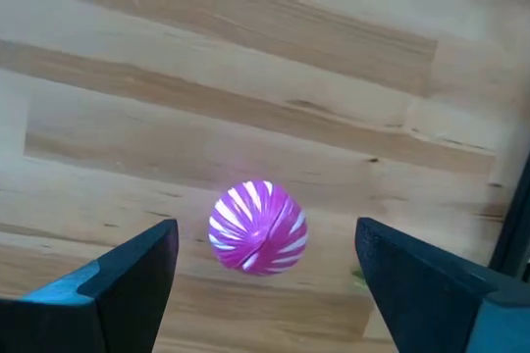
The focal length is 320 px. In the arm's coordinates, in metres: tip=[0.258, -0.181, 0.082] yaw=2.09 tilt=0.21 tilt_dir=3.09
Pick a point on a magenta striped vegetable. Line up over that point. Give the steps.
Magenta striped vegetable: at (257, 222)
Where the gripper would land: (245, 195)
Error right in the image ~ 0.005 m
Error up in the image ~ -0.011 m
Image right, in the arm's axes = (cos(yaw), sin(yaw)) = (cos(2.09), sin(2.09)) = (-0.496, 0.868)
Image up, in the arm's axes = (-sin(yaw), cos(yaw)) = (-0.868, -0.496)
Move = error right * image right + error up * image up = 0.005 * (-0.496, 0.868) + (-0.011) * (-0.868, -0.496) = (0.007, 0.010) m
New position = tip + move = (0.258, -0.181) + (0.007, 0.010) = (0.265, -0.171) m
Length of the move = sqrt(0.007**2 + 0.010**2) = 0.012 m
Already lined up (within 0.02 m)? 0.012 < 0.02, so yes
